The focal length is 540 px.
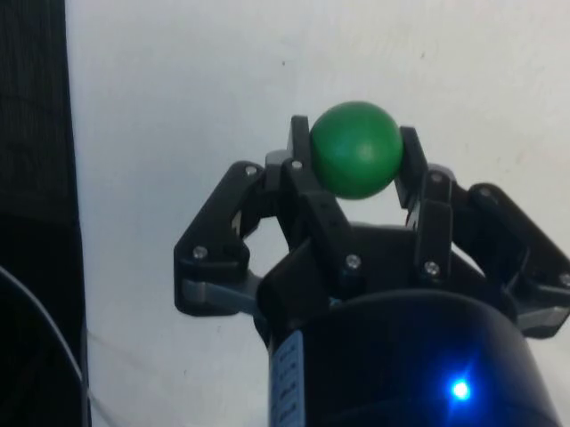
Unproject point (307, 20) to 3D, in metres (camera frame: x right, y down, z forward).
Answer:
(0.017, -0.162, 0.435)

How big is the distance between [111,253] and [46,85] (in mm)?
936

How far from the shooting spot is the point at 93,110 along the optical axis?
19.26 inches

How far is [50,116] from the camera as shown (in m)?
1.38

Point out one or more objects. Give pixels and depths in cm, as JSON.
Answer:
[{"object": "green ball", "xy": [354, 148], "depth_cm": 19.5}, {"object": "cloth", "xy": [222, 89], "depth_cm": 47.1}]

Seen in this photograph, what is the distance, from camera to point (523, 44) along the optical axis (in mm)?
434

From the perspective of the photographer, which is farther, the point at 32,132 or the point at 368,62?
the point at 32,132

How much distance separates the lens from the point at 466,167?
1.622ft

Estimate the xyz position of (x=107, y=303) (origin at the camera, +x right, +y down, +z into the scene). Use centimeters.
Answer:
(-20.3, 9.2, 61.7)

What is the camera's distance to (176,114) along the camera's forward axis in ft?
1.59

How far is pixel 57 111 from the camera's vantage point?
1370 millimetres

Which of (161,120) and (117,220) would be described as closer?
(161,120)

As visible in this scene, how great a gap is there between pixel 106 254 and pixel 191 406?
0.806 ft

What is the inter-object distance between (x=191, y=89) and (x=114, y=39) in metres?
0.07

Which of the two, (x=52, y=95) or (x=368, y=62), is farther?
(x=52, y=95)

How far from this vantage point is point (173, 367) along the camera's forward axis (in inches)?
26.22

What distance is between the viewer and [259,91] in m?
0.47

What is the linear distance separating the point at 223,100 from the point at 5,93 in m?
1.11
